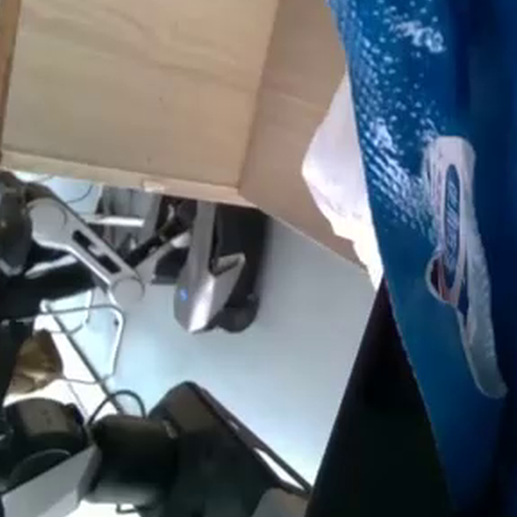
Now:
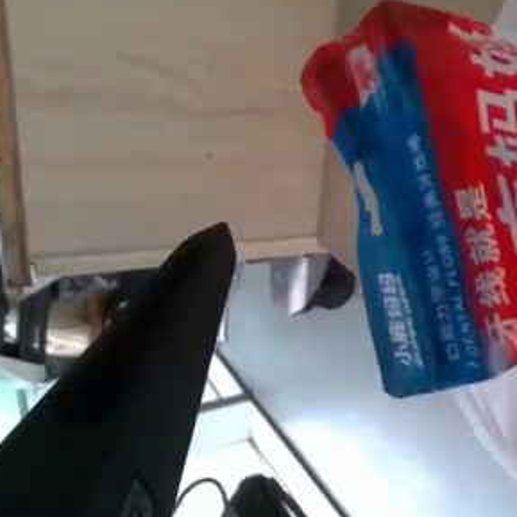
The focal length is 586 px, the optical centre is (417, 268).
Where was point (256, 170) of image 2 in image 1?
[196, 121]
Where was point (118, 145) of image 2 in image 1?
[91, 75]
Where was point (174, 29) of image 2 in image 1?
out of view
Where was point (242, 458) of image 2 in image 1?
hidden
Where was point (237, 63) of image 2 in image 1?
[193, 33]
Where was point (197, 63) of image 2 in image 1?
[164, 26]
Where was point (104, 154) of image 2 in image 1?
[79, 79]
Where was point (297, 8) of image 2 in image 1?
[245, 3]
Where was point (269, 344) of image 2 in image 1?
[159, 374]
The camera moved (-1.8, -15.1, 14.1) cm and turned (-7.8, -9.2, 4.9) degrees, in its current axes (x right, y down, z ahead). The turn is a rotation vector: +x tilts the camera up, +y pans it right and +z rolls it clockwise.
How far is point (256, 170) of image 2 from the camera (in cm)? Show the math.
Match in image 1: (196, 121)
Lens distortion: small
Corrected for the turn = (196, 121) rotated by (7.8, 9.2, -4.9) degrees = (277, 58)
Shift in y = 58 - 170 = -112 px
Pixels from centre = 58 - 268 = -210 px
Depth = (focal length × move down - pixels from centre × move ahead) / shift = (586 × (-15.1) - (-210) × 14.1) / (-112) = (-8848.6 - (-2961)) / (-112) = -5887.6 / (-112) = 52.6 cm
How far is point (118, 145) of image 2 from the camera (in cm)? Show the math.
Match in image 1: (91, 75)
Lens distortion: small
Corrected for the turn = (91, 75) rotated by (7.8, 9.2, -4.9) degrees = (174, 25)
Shift in y = 25 - 145 = -120 px
Pixels from centre = 25 - 268 = -243 px
Depth = (focal length × move down - pixels from centre × move ahead) / shift = (586 × (-15.1) - (-243) × 14.1) / (-120) = (-8848.6 - (-3426.3)) / (-120) = -5422.3 / (-120) = 45.2 cm
